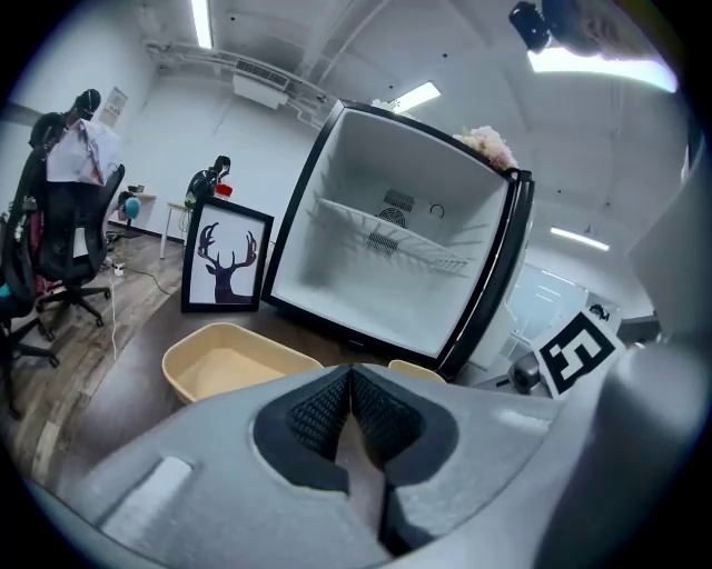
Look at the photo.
the surface at 364,356 distance from lens	33.0 centimeters
nearer to lens (the surface at 325,238 / the surface at 269,229)	The surface at 269,229
distance from camera to the surface at 352,307	42.0 centimeters
larger camera distance the surface at 356,153 or the surface at 219,371	The surface at 356,153
the surface at 323,259 observed depth	50.4 centimeters
the surface at 323,259 to the surface at 352,307 straight line	18.0 centimeters
